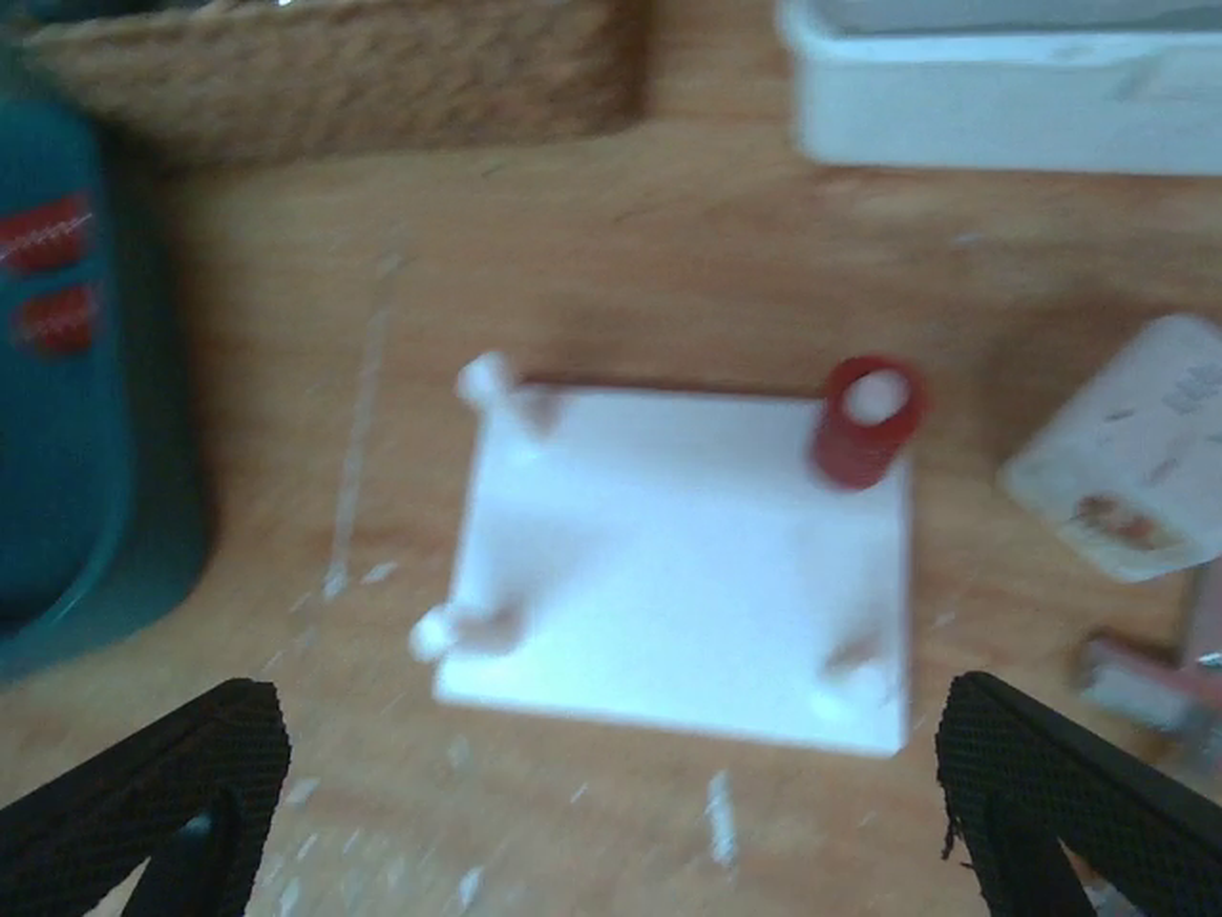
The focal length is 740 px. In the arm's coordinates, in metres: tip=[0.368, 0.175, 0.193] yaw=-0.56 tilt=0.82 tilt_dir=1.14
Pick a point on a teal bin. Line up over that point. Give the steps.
Teal bin: pixel (90, 495)
Going straight down, the gripper lands at: (687, 716)
Gap right in the image ~ -0.264 m
Gap up in the image ~ 0.093 m
Image right, in the arm's axes = (cos(yaw), sin(yaw)) = (cos(-0.56), sin(-0.56)) = (0.847, -0.531)
Image up, in the arm's axes = (-sin(yaw), cos(yaw)) = (0.531, 0.847)
Move = gap right * image right + gap up * image up = -0.264 * (0.847, -0.531) + 0.093 * (0.531, 0.847) = (-0.174, 0.219) m
Goal = tip + move = (0.368, 0.175) + (-0.174, 0.219) = (0.194, 0.394) m
Distance to move = sqrt((-0.174)**2 + 0.219**2) = 0.280 m
Lined up before the move (within 0.02 m)? 0.280 >= 0.02, so no
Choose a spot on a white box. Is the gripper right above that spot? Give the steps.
White box: pixel (961, 85)
Going straight down, the gripper lands at: (687, 716)
Gap right in the image ~ 0.109 m
Gap up in the image ~ 0.212 m
Image right, in the arm's axes = (cos(yaw), sin(yaw)) = (cos(-0.56), sin(-0.56)) = (0.847, -0.531)
Image up, in the arm's axes = (-sin(yaw), cos(yaw)) = (0.531, 0.847)
Move = gap right * image right + gap up * image up = 0.109 * (0.847, -0.531) + 0.212 * (0.531, 0.847) = (0.205, 0.122) m
Goal = tip + move = (0.368, 0.175) + (0.205, 0.122) = (0.573, 0.297) m
Distance to move = sqrt(0.205**2 + 0.122**2) = 0.239 m
Lined up (within 0.02 m)? 0.239 >= 0.02, so no
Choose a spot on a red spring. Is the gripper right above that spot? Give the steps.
Red spring: pixel (44, 237)
Going straight down, the gripper lands at: (687, 716)
Gap right in the image ~ -0.297 m
Gap up in the image ~ 0.215 m
Image right, in the arm's axes = (cos(yaw), sin(yaw)) = (cos(-0.56), sin(-0.56)) = (0.847, -0.531)
Image up, in the arm's axes = (-sin(yaw), cos(yaw)) = (0.531, 0.847)
Move = gap right * image right + gap up * image up = -0.297 * (0.847, -0.531) + 0.215 * (0.531, 0.847) = (-0.137, 0.340) m
Goal = tip + move = (0.368, 0.175) + (-0.137, 0.340) = (0.231, 0.515) m
Distance to move = sqrt((-0.137)**2 + 0.340**2) = 0.367 m
Lined up (within 0.02 m)? 0.367 >= 0.02, so no
